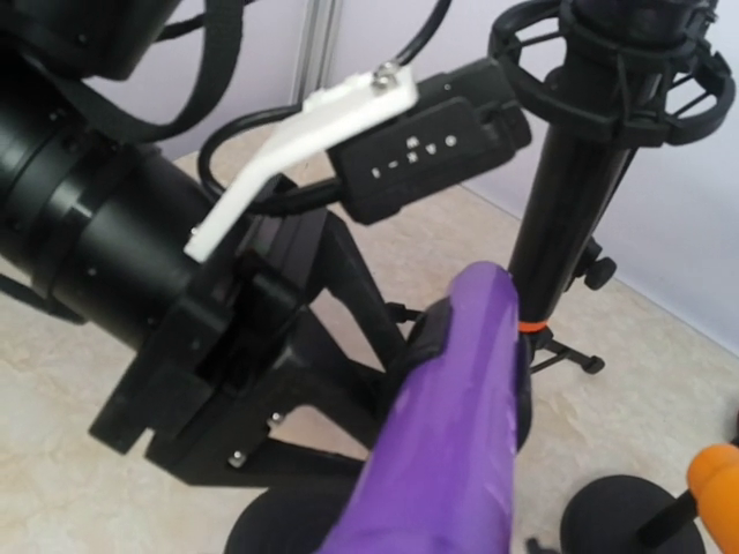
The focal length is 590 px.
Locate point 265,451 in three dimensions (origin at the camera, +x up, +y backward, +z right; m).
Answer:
(-0.054, -0.177, -0.030)

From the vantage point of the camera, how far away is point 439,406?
5.04 inches

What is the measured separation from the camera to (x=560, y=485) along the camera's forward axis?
0.395 metres

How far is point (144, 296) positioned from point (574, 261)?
0.210m

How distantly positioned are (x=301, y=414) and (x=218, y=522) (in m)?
0.096

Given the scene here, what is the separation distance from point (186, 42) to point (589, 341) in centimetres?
49.6

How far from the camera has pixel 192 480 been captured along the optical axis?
0.167 metres

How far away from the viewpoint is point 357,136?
140 millimetres

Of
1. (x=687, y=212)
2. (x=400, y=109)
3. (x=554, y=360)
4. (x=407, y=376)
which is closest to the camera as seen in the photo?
(x=400, y=109)

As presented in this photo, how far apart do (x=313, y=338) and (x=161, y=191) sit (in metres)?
0.061

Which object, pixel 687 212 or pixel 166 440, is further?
pixel 687 212

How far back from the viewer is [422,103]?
0.447ft

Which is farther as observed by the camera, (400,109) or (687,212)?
(687,212)

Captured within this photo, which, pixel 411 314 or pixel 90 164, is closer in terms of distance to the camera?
pixel 90 164

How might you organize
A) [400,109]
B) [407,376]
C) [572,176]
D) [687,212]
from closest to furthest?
[400,109], [407,376], [572,176], [687,212]

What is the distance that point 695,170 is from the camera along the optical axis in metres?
0.514

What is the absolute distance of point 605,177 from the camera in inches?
9.44

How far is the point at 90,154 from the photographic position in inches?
6.16

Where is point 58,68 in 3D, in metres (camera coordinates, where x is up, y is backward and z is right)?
(0.055, -0.140, -0.081)

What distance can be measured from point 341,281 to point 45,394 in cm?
26.9

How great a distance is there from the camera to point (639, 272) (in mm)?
598

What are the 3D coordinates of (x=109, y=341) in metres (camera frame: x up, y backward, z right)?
(-0.047, -0.410, -0.186)

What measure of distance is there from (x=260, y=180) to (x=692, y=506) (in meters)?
0.320
